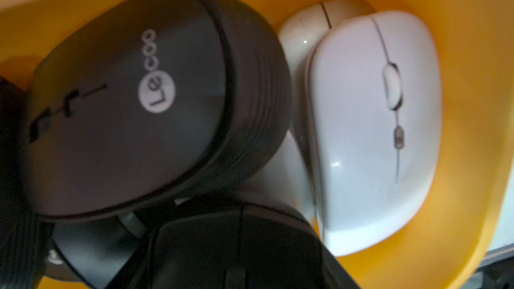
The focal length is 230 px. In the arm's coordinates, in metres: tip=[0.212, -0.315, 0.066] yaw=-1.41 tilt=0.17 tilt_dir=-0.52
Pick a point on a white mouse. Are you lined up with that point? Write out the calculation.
White mouse: pixel (373, 76)
Where the gripper would land: (229, 251)
Gap right in the image ≈ 0.058 m
Gap up in the image ≈ 0.066 m
Image right, in the arm's axes = (cos(yaw), sin(yaw)) = (cos(-1.41), sin(-1.41)) = (0.160, -0.987)
Image up, in the arm's axes = (-sin(yaw), cos(yaw)) = (0.987, 0.160)
Move = gap right × image right + gap up × image up = 0.058 × (0.160, -0.987) + 0.066 × (0.987, 0.160) = (0.074, -0.047) m
New position = tip + move = (0.212, -0.315) + (0.074, -0.047) = (0.286, -0.362) m
Distance to move = √(0.074² + (-0.047)²) = 0.088 m
Lined up (within 0.02 m)? 0.088 ≥ 0.02, so no
